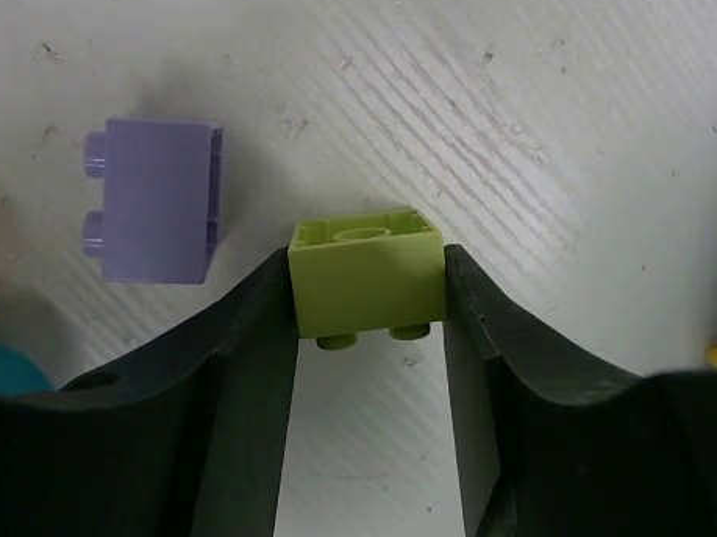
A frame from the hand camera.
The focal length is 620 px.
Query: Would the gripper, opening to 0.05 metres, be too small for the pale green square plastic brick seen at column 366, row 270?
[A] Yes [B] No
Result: [B] No
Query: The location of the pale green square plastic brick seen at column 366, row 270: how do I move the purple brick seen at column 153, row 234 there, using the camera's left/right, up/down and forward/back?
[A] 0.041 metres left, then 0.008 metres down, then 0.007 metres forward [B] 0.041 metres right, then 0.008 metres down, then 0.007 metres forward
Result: [B] 0.041 metres right, then 0.008 metres down, then 0.007 metres forward
